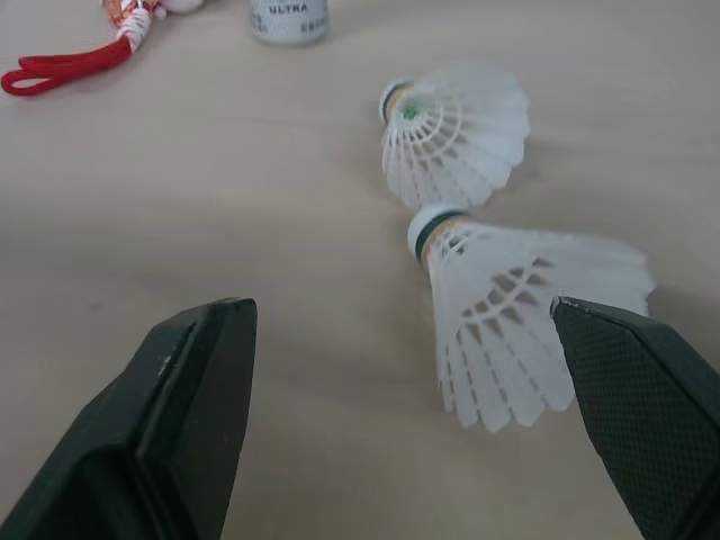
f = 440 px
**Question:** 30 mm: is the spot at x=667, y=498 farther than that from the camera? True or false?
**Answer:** true

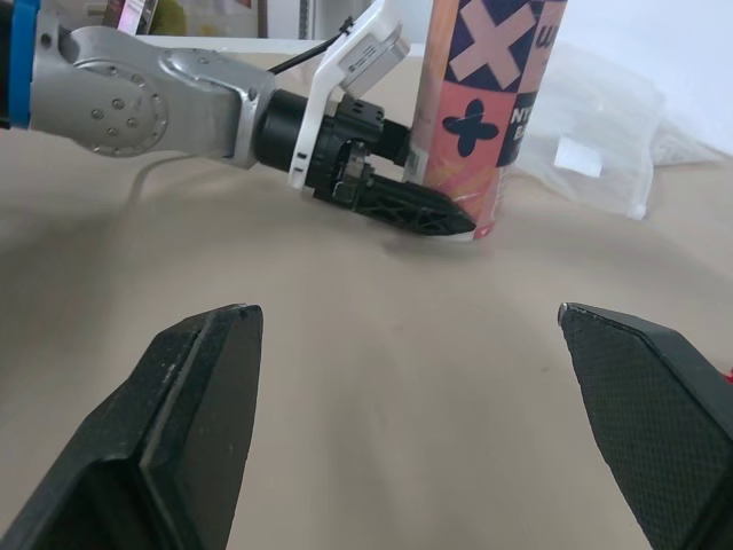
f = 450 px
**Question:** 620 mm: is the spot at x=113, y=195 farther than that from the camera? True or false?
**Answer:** false

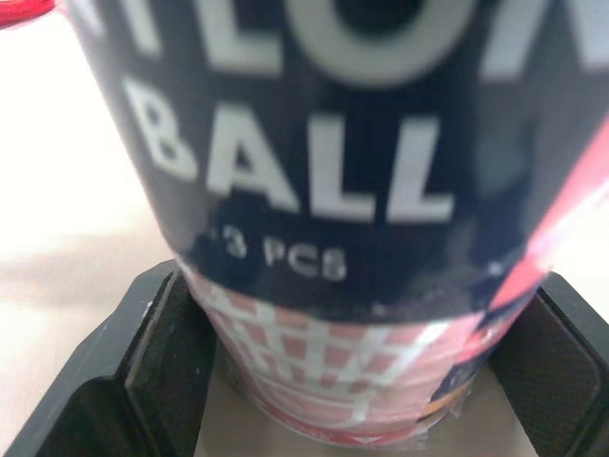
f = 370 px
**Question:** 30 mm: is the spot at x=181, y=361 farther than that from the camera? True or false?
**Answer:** true

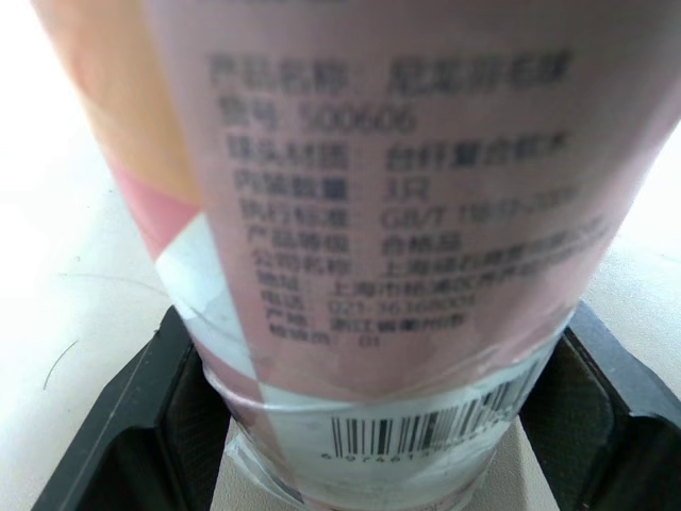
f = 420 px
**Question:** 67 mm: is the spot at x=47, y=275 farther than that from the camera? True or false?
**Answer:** true

